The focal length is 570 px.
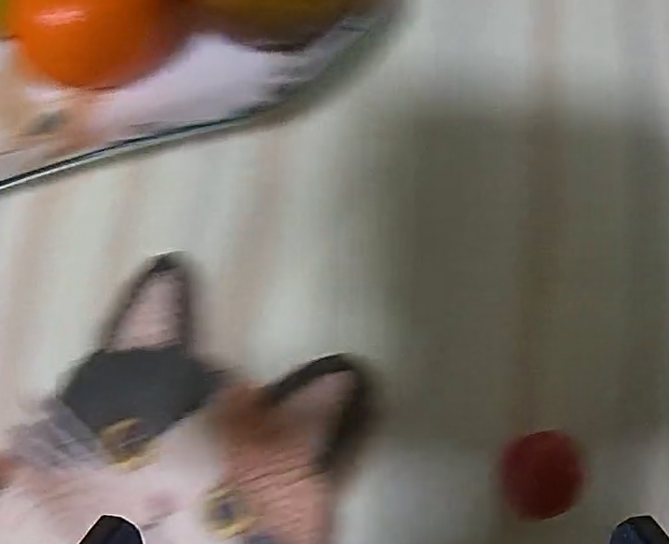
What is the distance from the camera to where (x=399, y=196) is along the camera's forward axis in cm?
19.0

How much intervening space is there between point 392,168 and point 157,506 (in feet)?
0.446

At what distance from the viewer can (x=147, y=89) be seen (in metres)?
0.193

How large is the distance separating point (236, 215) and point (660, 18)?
20.2 centimetres

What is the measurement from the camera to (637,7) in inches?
8.29

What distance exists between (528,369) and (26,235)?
0.183 metres

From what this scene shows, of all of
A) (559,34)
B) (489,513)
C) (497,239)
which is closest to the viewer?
(489,513)

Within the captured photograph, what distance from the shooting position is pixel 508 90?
199mm

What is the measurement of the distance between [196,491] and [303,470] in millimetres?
35

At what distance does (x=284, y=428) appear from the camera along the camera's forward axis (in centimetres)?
17.2

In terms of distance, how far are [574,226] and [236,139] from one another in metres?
0.121

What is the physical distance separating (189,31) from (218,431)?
0.138 meters

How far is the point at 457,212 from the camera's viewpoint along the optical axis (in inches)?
7.39

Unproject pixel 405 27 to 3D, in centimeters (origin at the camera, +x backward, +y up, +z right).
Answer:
(-20.6, 9.5, 2.6)

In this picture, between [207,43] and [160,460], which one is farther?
[207,43]

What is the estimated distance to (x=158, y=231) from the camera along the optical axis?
0.189m

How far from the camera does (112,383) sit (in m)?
0.177

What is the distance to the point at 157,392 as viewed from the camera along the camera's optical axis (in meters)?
0.176

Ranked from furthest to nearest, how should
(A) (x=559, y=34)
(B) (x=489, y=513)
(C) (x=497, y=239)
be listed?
(A) (x=559, y=34)
(C) (x=497, y=239)
(B) (x=489, y=513)

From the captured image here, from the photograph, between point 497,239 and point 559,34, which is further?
point 559,34

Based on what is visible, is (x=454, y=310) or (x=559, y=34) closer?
(x=454, y=310)

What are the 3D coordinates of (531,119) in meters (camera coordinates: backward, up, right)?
(-0.196, 0.057, 0.070)

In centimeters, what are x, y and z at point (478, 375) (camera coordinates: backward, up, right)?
(-17.5, -3.2, 4.5)
